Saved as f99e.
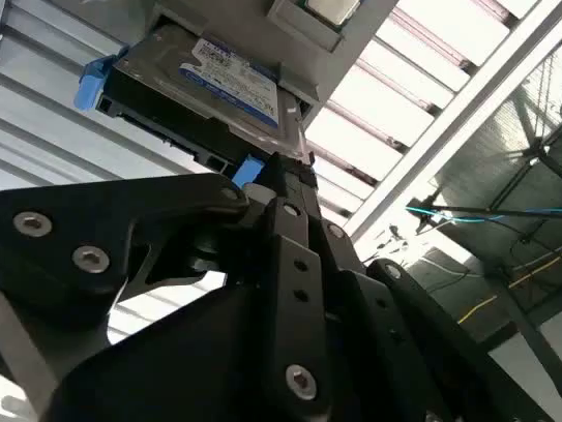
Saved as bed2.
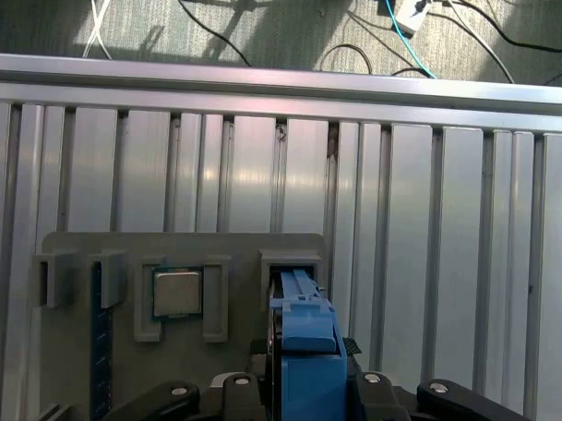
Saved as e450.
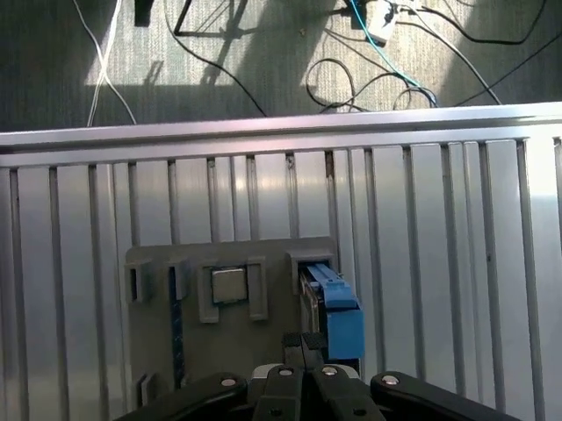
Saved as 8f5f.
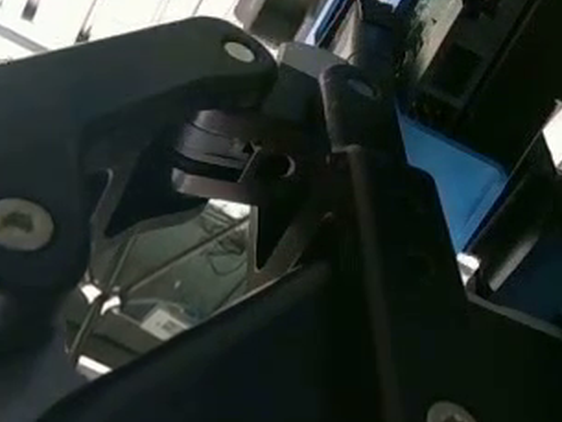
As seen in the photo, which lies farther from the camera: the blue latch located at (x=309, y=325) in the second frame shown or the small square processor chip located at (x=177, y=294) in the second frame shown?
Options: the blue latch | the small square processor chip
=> the small square processor chip
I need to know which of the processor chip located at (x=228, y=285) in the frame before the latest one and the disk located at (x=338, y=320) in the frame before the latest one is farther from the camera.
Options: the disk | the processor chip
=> the processor chip
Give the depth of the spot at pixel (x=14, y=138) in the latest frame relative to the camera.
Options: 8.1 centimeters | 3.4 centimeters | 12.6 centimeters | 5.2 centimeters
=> 8.1 centimeters
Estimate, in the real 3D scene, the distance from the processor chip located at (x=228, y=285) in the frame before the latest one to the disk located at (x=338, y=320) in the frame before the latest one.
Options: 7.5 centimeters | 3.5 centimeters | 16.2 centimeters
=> 16.2 centimeters
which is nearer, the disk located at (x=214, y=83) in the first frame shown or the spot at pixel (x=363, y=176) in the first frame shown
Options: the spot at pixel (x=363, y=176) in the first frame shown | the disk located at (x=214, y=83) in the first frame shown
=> the disk located at (x=214, y=83) in the first frame shown
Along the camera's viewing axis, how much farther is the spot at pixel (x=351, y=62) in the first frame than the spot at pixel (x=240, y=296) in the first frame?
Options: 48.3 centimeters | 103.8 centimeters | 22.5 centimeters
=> 22.5 centimeters
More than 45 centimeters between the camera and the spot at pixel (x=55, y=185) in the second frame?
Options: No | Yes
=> No
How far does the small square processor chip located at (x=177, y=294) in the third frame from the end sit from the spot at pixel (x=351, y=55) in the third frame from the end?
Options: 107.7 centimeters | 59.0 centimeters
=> 107.7 centimeters
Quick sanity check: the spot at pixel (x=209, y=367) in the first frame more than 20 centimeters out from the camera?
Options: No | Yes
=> No
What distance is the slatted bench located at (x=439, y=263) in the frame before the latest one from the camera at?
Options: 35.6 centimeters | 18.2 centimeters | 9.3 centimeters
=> 35.6 centimeters
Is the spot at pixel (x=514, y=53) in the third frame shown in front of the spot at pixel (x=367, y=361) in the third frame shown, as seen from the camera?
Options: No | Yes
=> No
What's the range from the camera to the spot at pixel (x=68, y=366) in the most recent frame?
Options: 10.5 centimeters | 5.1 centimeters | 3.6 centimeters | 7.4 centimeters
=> 7.4 centimeters
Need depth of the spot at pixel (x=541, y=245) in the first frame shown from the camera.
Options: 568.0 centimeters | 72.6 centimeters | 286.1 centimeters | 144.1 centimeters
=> 144.1 centimeters
